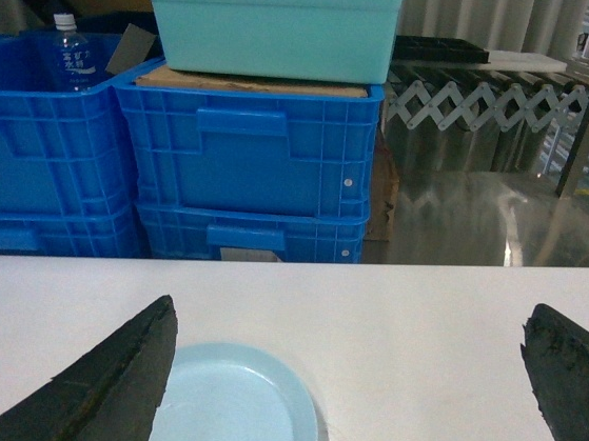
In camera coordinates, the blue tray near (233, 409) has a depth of 14.2 inches.
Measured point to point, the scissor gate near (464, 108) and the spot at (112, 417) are 58.0 inches apart.
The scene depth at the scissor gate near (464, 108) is 53.7 inches.
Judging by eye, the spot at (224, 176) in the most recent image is 21.0 inches from the camera.
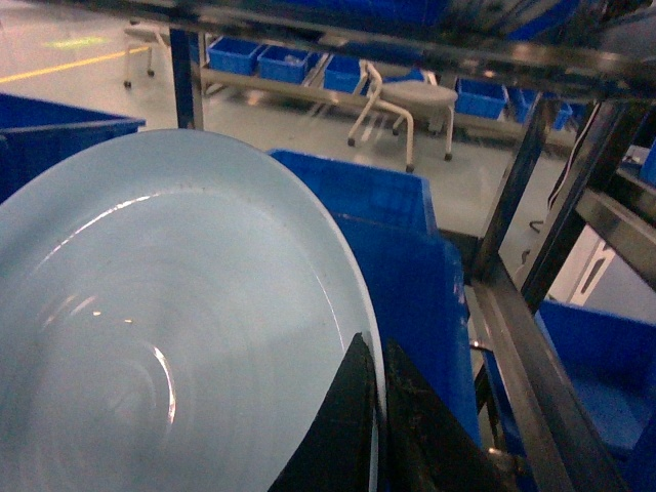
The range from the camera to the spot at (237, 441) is 4.3 inches.
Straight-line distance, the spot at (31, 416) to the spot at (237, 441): 2.7 inches.
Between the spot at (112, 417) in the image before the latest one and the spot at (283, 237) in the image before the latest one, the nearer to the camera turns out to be the spot at (112, 417) in the image before the latest one.
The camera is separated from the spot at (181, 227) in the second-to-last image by 22.6 inches.
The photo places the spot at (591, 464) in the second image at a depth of 15.8 inches.
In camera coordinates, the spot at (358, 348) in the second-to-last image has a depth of 16.6 inches.
